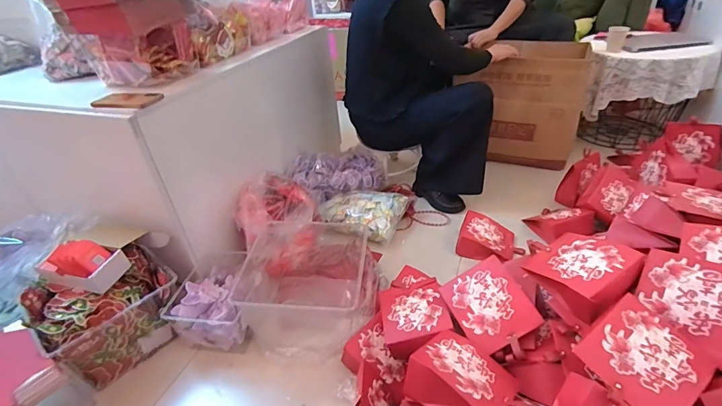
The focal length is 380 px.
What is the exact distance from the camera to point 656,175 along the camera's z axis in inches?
49.62

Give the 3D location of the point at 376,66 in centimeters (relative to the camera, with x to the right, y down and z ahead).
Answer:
(5.1, -45.5, 126.6)

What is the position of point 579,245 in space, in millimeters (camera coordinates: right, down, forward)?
(471, 91, 819)

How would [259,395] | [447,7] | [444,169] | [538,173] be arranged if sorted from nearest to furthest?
1. [259,395]
2. [444,169]
3. [538,173]
4. [447,7]

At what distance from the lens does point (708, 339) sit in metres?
0.631

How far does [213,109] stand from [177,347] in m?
0.653

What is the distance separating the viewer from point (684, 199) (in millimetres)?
922

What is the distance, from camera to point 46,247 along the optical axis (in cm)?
110.8

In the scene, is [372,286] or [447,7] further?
[447,7]

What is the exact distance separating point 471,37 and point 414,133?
29.36 inches

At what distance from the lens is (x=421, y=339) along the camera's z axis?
824 millimetres

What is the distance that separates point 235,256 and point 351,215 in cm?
41.5

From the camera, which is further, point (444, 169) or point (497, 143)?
point (497, 143)

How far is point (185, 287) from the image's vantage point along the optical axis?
101.1 centimetres

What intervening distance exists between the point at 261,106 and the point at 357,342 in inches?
29.54

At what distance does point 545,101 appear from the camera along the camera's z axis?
1.508 meters

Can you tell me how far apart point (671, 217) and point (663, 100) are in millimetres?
905

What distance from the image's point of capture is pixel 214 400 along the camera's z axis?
35.67 inches

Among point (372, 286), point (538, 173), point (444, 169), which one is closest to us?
point (372, 286)

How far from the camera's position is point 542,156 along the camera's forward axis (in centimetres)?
158.8

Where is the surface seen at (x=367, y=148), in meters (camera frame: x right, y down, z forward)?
(0.026, -0.225, 1.557)

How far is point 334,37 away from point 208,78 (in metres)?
1.429
